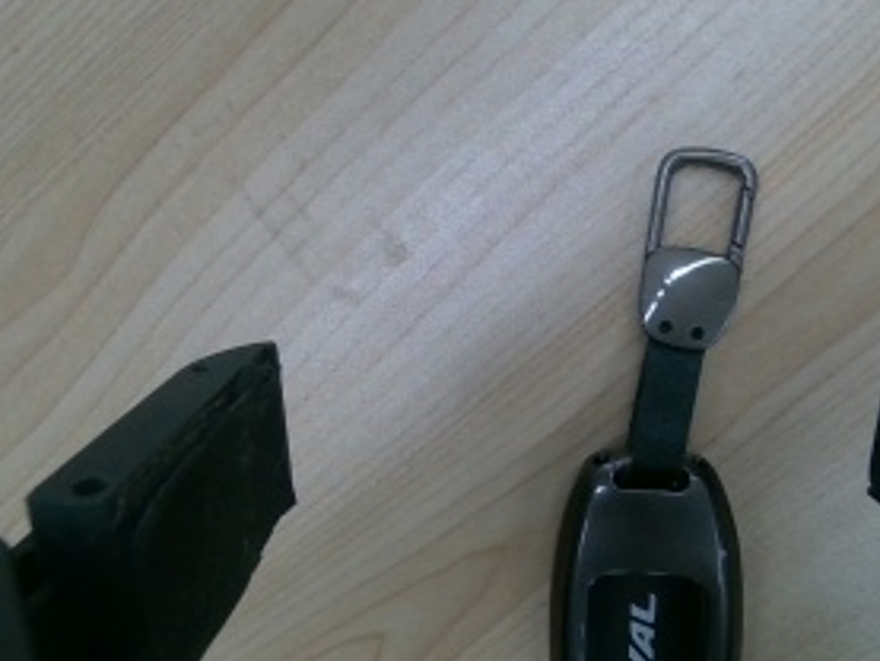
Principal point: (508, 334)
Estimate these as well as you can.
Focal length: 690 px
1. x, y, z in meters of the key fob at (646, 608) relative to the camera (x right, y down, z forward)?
(0.029, 0.058, 0.146)
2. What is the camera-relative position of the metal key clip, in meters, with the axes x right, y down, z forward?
(0.039, -0.012, 0.144)
